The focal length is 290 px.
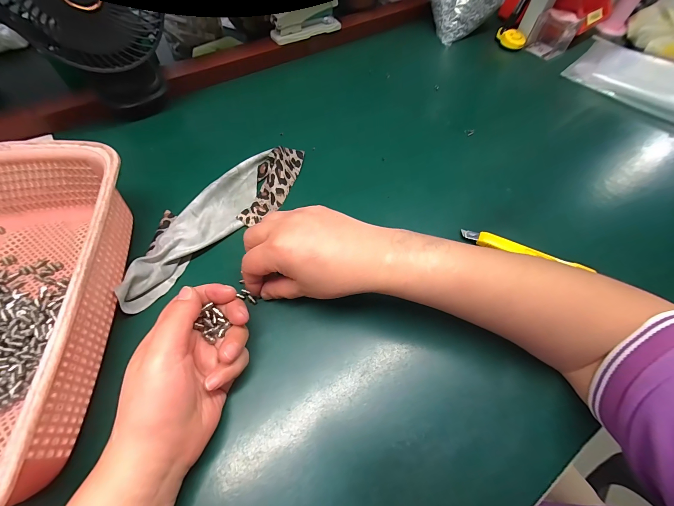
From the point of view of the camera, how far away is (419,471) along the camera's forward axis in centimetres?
20.6

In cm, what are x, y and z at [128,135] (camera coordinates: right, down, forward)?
(-31.0, -17.4, 42.7)

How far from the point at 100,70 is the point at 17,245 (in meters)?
0.214

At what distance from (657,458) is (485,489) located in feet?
0.323

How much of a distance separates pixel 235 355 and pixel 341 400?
0.092 metres

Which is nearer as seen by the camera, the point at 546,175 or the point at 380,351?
the point at 380,351

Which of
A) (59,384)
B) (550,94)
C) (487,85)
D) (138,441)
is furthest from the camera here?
(487,85)

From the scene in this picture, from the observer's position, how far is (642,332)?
186mm

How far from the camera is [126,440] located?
161 millimetres

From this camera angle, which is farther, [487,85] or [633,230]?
[487,85]

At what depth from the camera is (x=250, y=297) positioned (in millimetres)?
269

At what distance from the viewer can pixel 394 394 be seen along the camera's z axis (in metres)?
0.233

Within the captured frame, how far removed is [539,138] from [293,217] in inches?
27.63

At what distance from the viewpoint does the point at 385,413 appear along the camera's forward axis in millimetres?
226

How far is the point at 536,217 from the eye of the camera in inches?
33.10

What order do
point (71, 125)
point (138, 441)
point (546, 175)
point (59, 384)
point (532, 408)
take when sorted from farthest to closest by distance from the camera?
point (546, 175) → point (71, 125) → point (532, 408) → point (59, 384) → point (138, 441)

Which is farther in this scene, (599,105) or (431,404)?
(599,105)

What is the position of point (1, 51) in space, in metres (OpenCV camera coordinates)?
(-0.563, -0.337, 0.483)

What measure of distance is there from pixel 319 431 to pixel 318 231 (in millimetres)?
151

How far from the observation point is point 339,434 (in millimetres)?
218

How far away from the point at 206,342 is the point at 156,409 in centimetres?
6.0

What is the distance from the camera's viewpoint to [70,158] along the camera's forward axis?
26.6 cm

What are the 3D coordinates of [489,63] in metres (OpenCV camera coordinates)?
(0.318, -0.397, 0.604)
